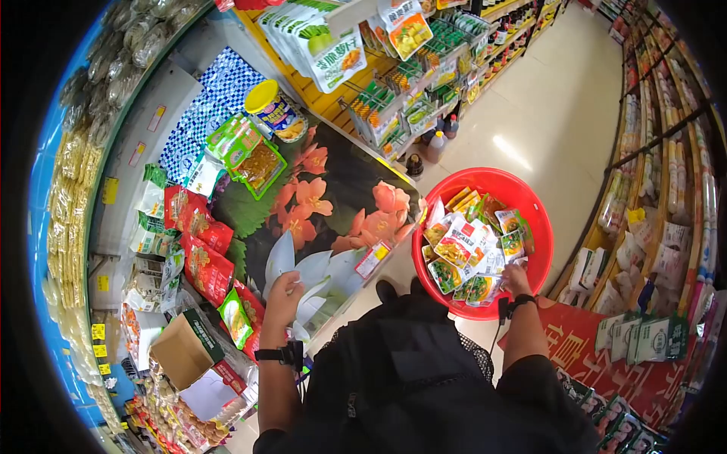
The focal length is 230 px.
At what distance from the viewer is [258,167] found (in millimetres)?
615

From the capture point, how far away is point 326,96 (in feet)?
2.19

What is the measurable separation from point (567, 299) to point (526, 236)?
0.69 meters

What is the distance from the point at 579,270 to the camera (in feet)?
3.29

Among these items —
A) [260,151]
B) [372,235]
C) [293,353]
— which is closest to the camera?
[293,353]

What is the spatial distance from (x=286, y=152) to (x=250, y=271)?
366mm

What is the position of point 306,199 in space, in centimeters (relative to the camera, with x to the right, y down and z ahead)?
(-19.9, -7.7, 58.9)

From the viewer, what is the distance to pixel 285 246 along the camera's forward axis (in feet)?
1.88

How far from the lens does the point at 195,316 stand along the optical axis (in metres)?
0.49

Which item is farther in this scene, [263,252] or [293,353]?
[263,252]

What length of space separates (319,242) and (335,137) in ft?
0.94

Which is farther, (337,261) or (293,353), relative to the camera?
(337,261)

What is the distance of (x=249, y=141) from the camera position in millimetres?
594

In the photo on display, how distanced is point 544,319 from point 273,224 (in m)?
1.38

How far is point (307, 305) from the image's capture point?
0.54 m

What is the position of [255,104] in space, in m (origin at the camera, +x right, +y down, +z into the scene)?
(-0.308, -0.304, 0.447)

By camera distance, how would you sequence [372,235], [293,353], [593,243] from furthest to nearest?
[593,243]
[372,235]
[293,353]

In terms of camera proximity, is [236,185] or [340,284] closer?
[340,284]

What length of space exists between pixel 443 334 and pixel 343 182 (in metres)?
0.42

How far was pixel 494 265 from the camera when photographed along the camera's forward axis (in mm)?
748

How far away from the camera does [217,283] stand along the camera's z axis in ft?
1.83

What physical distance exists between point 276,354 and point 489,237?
74.1 cm

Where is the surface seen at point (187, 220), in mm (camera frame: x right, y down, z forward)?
(-680, -31, 606)
